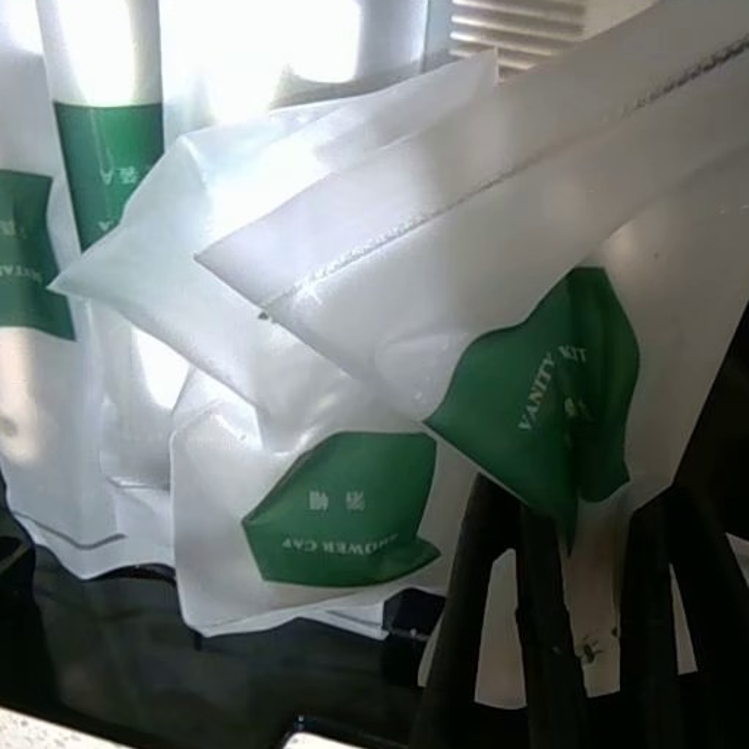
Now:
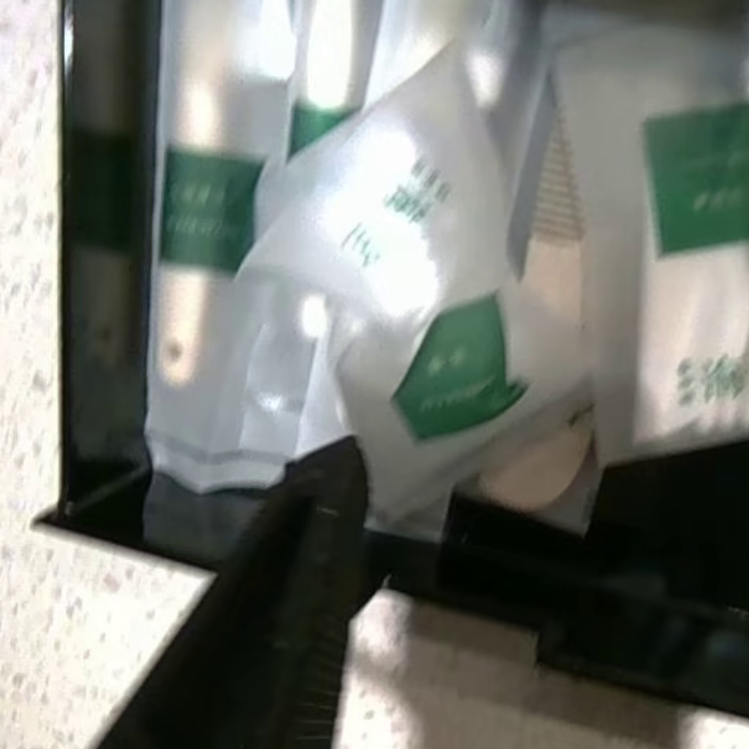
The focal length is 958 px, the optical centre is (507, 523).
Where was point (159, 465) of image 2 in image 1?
[39, 543]
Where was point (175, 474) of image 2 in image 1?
[57, 555]
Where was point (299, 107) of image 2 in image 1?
[63, 99]
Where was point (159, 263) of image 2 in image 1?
out of view
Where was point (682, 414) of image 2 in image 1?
hidden
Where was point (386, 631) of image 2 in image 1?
hidden
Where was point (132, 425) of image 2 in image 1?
out of view
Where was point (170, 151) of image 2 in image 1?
out of view
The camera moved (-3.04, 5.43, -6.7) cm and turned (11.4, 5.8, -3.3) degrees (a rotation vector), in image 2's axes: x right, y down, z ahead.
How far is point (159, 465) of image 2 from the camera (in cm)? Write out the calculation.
Match in image 1: (39, 543)
Lens distortion: small
Corrected for the turn = (39, 543) rotated by (-11.4, -5.8, 3.3) degrees = (-107, 711)
Parallax in x = -107 - 159 = -266 px
Pixels from centre = -107 - 507 = -614 px
Depth = (focal length * move right - pixels from centre * move ahead) / parallax = (958 * (-3.04) - (-614) * (-6.7)) / (-266) = (-2912.32 - 4113.8) / (-266) = -7026.12 / (-266) = 26.4 cm
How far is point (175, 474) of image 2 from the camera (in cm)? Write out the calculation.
Match in image 1: (57, 555)
Lens distortion: small
Corrected for the turn = (57, 555) rotated by (-11.4, -5.8, 3.3) degrees = (-88, 726)
Parallax in x = -88 - 175 = -263 px
Pixels from centre = -88 - 507 = -595 px
Depth = (focal length * move right - pixels from centre * move ahead) / parallax = (958 * (-3.04) - (-595) * (-6.7)) / (-263) = (-2912.32 - 3986.5) / (-263) = -6898.82 / (-263) = 26.2 cm
